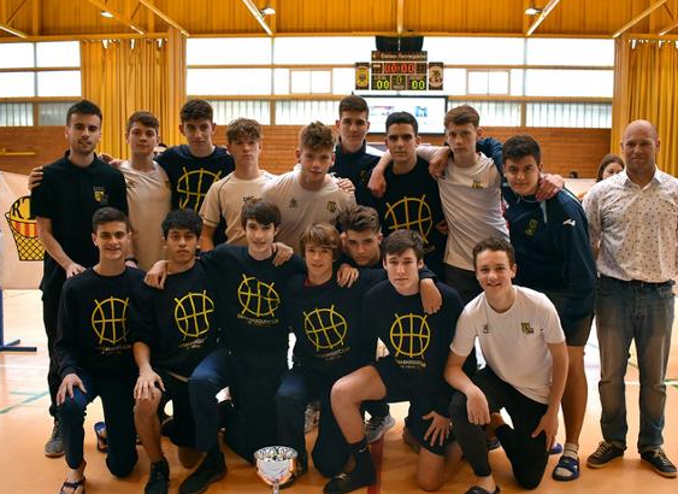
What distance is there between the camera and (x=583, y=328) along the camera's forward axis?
3.61 metres

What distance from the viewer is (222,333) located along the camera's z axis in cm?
380

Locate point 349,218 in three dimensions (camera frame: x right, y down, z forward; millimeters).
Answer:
(66, -173, 3663)

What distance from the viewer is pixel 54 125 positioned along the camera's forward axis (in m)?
19.2

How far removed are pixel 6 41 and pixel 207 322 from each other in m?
18.9

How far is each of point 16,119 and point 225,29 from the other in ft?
25.1

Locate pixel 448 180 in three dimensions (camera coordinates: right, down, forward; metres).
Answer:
(0.75, -0.45, 4.06)

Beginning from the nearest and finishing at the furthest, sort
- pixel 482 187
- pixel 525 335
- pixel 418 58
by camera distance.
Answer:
pixel 525 335, pixel 482 187, pixel 418 58

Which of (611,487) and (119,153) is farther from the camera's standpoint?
(119,153)

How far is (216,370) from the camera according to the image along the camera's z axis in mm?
3475

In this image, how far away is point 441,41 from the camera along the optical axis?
1746 cm

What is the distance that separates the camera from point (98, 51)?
18.1 metres

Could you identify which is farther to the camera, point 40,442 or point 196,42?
point 196,42

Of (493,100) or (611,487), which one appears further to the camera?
(493,100)

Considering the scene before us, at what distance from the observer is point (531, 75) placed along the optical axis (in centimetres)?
1734

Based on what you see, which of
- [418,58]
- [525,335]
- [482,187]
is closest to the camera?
[525,335]

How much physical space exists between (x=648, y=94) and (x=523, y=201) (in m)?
15.8

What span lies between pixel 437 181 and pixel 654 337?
5.45 ft

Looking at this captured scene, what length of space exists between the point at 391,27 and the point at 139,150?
47.2ft

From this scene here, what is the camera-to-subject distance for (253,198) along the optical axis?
4.03m

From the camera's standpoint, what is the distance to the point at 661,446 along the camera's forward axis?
3.81m

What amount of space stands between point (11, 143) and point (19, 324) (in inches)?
553

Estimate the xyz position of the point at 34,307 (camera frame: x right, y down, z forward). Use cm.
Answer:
(-456, 91, 899)
